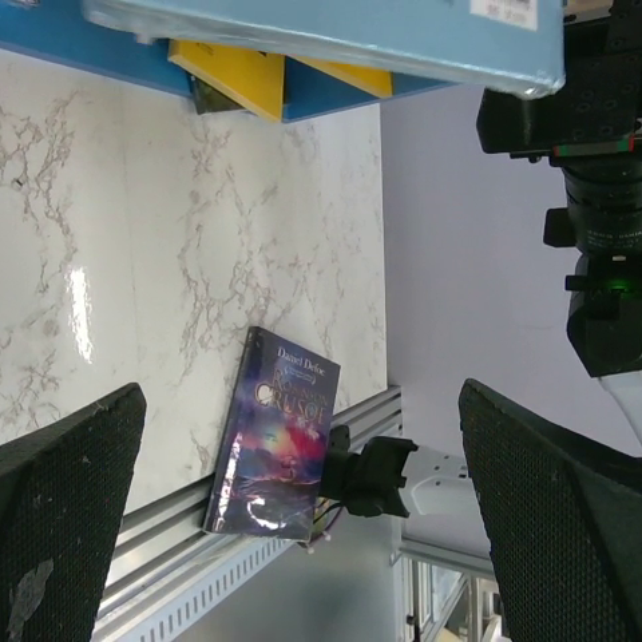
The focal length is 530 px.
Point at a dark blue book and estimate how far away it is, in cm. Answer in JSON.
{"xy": [280, 413], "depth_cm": 59.0}
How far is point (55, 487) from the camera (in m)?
0.097
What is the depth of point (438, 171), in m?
0.858
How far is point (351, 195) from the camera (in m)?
0.781
